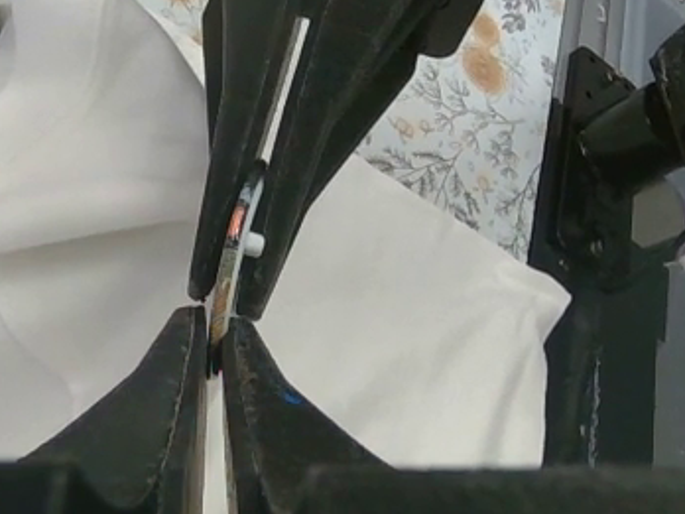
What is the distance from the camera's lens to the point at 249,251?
0.142 m

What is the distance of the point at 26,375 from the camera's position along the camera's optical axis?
0.237 meters

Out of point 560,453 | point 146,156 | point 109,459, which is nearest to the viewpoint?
point 109,459

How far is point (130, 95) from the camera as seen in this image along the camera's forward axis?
0.717 ft

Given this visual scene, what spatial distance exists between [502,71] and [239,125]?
1.566ft

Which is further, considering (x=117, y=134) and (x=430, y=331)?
(x=430, y=331)

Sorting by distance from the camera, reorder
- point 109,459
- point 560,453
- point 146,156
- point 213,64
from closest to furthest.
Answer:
1. point 109,459
2. point 213,64
3. point 146,156
4. point 560,453

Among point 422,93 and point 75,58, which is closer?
point 75,58

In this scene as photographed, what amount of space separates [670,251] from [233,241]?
53.3 centimetres

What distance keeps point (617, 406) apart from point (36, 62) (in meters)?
0.431

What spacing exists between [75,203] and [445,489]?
192mm

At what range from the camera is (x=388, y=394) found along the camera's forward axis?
41.3 cm

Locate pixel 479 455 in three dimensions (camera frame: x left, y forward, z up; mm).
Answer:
(-72, 434, -107)

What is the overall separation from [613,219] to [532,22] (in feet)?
0.554

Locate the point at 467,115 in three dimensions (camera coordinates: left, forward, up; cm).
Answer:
(-8.3, 54.0, 9.6)

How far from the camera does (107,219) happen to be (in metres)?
0.211

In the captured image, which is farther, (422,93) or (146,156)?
(422,93)

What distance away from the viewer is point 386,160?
1.572 ft

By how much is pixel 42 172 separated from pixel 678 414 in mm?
484

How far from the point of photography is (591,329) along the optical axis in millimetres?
534

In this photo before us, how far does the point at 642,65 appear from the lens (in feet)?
2.312

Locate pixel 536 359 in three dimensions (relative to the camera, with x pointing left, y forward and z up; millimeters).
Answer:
(-113, 482, -60)

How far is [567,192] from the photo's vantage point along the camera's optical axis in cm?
56.6
